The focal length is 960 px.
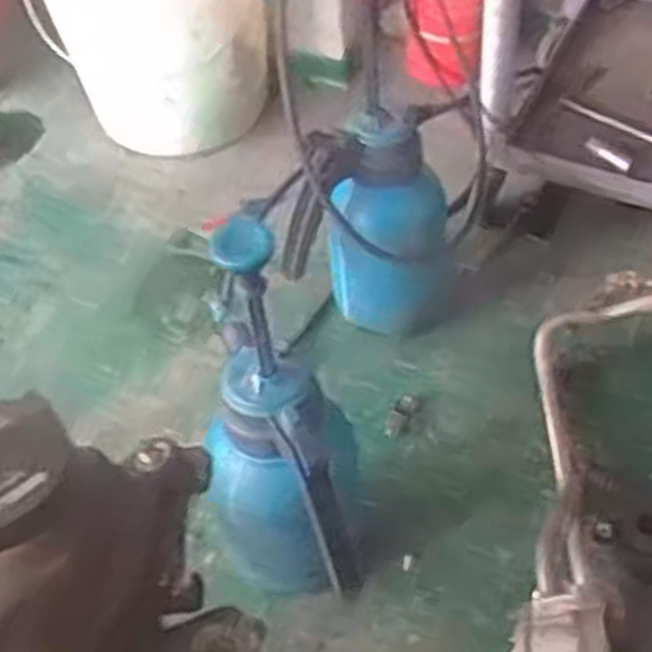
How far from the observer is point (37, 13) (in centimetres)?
123.9

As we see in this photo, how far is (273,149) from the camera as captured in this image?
1330 mm

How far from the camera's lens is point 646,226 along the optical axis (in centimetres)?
115.6

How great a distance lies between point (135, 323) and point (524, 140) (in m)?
0.53

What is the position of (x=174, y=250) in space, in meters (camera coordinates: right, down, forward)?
(-0.193, -0.097, 1.246)

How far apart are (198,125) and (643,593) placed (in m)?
0.85

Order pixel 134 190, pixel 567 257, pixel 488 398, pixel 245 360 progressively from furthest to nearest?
pixel 134 190
pixel 567 257
pixel 488 398
pixel 245 360

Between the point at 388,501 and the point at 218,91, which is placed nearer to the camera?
the point at 388,501

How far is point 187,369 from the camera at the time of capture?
1.13m

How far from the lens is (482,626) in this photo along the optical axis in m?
0.90

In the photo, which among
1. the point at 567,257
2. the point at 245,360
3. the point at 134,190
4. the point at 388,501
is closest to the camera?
the point at 245,360

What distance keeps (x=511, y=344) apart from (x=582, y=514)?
26.7 centimetres

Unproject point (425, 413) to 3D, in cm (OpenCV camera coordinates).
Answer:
(11.1, 9.7, 105.7)

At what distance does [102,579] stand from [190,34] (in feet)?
3.22

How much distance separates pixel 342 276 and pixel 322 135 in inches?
14.94

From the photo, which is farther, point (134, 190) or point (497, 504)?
point (134, 190)

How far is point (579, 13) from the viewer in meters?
1.36

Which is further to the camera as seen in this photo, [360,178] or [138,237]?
[138,237]

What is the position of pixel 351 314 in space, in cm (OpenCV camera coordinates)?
(3.0, -1.3, 109.6)

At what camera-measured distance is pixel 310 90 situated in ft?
4.79

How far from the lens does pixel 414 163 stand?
989 millimetres

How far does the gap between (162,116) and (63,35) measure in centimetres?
16.1

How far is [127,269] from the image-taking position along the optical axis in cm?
123.3
